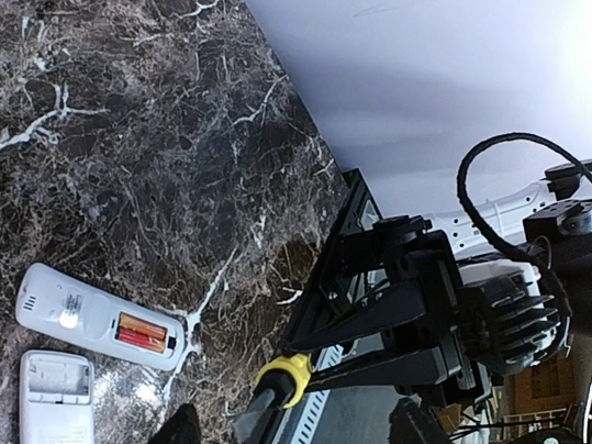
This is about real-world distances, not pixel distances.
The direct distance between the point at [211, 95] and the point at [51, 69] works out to 20 centimetres.
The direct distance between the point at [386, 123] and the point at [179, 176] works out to 44 centimetres.
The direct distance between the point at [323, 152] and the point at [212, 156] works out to 27 centimetres.
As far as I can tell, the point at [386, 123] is 67 centimetres from the camera.
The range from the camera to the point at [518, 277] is 12 centimetres.
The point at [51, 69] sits 25 centimetres from the camera.
